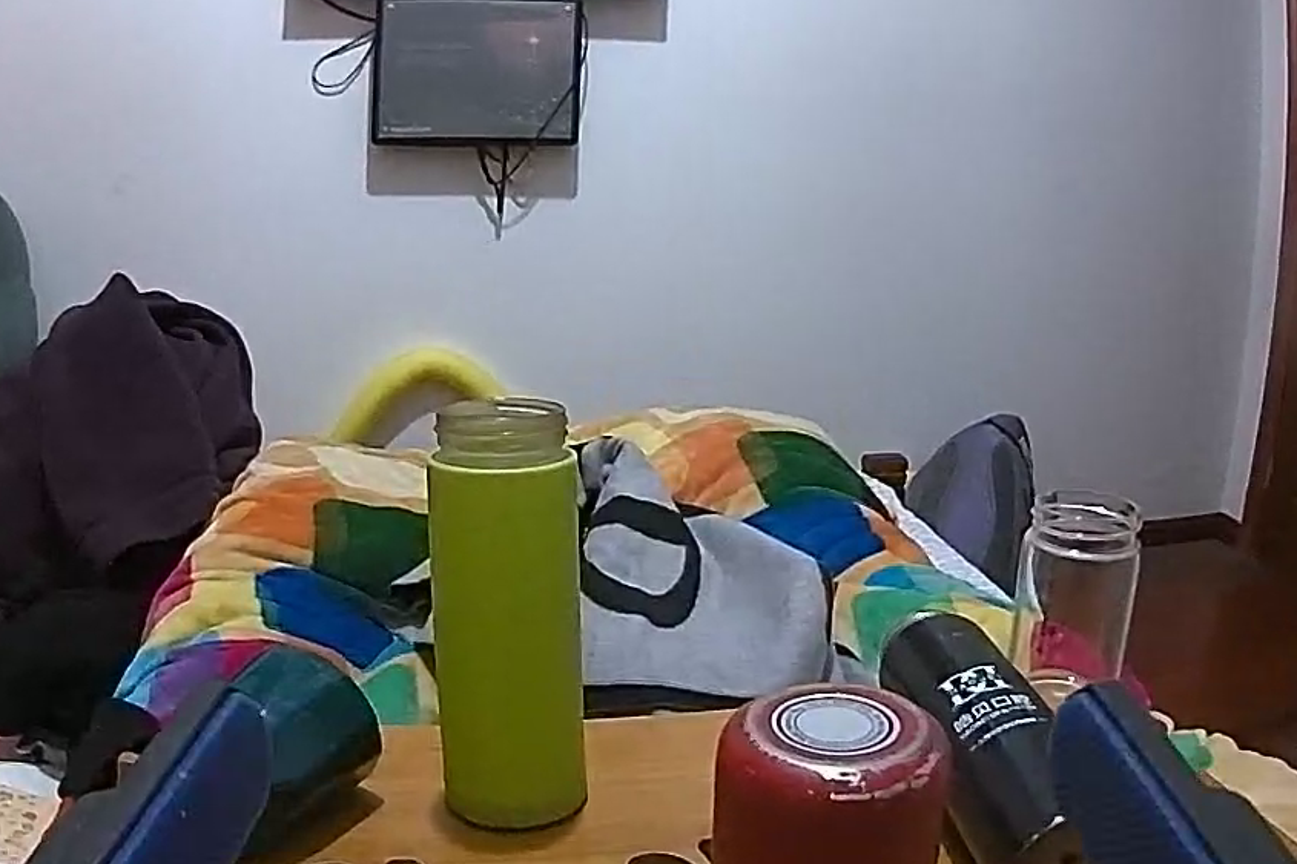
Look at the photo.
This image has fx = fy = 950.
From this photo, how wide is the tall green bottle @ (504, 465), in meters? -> Looks like 0.060 meters.
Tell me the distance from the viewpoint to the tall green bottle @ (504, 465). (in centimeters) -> I'd estimate 35.8 centimeters.
